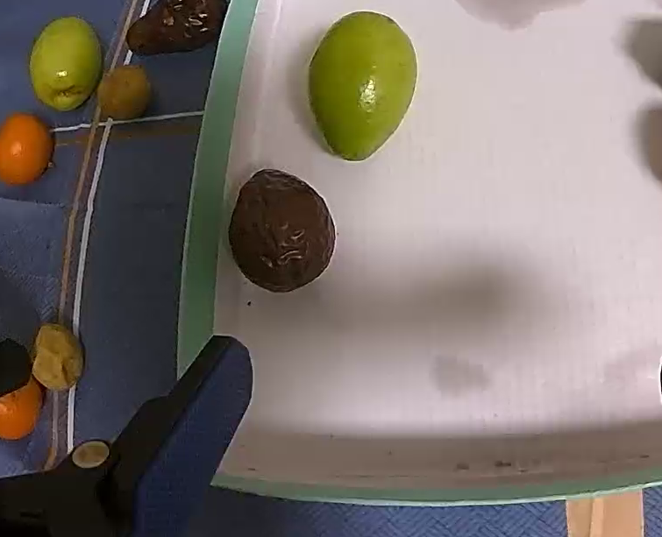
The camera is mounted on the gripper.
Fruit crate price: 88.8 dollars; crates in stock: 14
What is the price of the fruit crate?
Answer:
The fruit crate costs 88.8 dollars.
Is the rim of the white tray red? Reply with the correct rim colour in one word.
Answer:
Green
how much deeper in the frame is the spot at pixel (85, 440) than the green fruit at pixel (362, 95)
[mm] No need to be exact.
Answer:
32 mm
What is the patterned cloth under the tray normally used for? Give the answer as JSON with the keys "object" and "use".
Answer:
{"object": "cloth", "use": "covering a table"}
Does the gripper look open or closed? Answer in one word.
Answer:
Open
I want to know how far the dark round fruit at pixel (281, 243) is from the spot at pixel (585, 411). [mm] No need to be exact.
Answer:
107 mm
